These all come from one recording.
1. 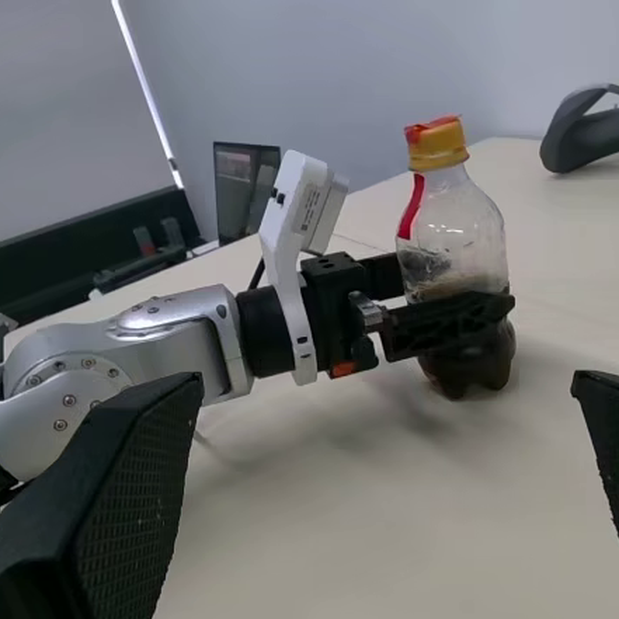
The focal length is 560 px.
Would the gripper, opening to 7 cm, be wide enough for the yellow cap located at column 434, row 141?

Yes.

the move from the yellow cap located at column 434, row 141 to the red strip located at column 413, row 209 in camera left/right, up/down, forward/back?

0.8 cm to the left, 3.1 cm down, 1.8 cm forward.

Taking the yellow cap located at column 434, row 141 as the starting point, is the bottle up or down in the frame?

Down.

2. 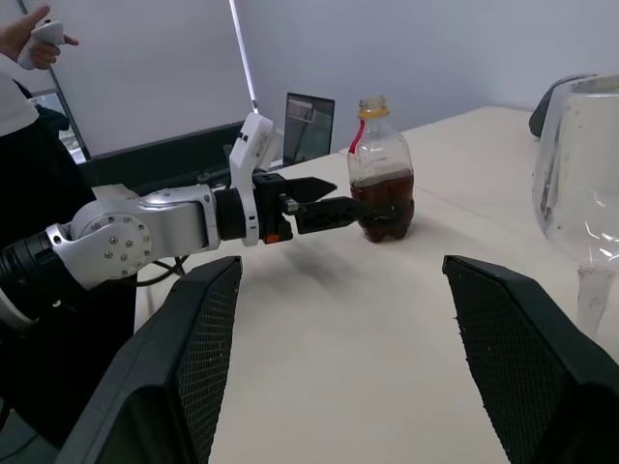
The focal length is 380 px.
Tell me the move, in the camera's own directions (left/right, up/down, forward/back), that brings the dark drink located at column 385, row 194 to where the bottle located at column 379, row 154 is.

0.8 cm to the left, 3.8 cm up, 1.0 cm back.

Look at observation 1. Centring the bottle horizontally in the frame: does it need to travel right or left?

Left.

